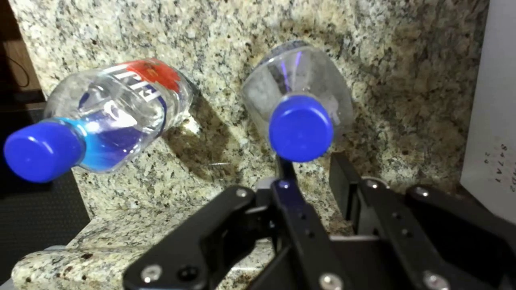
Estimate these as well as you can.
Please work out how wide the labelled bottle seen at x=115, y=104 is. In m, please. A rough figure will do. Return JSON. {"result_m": 0.07}
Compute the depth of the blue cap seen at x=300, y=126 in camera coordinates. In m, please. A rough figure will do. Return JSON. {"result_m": 0.13}
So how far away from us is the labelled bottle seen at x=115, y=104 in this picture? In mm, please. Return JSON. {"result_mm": 195}
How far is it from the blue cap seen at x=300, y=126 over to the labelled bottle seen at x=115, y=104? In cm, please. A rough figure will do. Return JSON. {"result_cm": 13}
